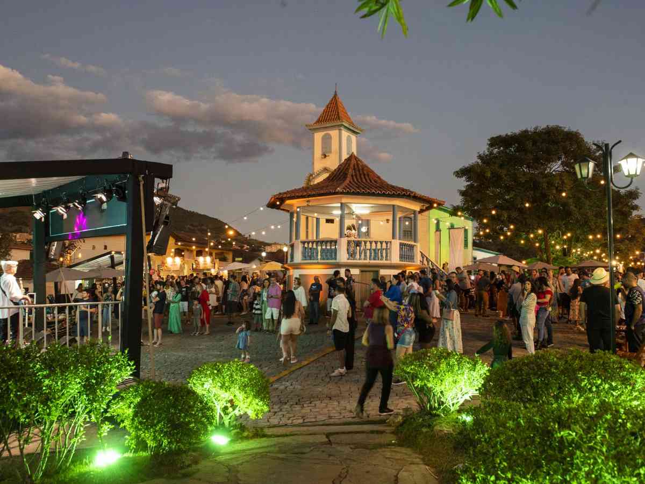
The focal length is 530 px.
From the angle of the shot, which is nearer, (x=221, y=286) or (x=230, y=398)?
(x=230, y=398)

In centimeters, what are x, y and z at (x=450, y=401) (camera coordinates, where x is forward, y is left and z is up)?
(667, -160, -200)

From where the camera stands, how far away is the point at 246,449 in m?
5.73

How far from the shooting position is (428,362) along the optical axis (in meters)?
6.59

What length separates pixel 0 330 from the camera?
7109 millimetres

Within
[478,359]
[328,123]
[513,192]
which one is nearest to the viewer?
[478,359]

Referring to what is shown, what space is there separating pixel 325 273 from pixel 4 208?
15385mm

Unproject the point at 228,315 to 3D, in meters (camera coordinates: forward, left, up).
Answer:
(23.00, 4.07, -3.19)

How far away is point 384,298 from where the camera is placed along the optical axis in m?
9.01

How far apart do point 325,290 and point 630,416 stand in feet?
68.9

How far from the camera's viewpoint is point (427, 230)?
36.2 metres

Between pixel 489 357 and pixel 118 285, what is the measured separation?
21680 mm

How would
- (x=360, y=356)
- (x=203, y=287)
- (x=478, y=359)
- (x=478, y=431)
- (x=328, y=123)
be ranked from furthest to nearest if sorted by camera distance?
(x=328, y=123) > (x=203, y=287) > (x=360, y=356) > (x=478, y=359) > (x=478, y=431)

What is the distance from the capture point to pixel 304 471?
16.5 ft

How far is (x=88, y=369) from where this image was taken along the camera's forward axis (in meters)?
4.79

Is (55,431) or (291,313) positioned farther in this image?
(291,313)

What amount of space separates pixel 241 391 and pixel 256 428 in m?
0.69

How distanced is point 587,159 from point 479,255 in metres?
41.4

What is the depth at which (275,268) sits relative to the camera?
30812 mm

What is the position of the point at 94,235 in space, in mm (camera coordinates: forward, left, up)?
(8352, 3573, 97)

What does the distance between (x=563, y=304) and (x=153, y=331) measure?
1454cm

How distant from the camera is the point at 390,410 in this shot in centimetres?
739

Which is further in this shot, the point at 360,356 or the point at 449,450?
the point at 360,356
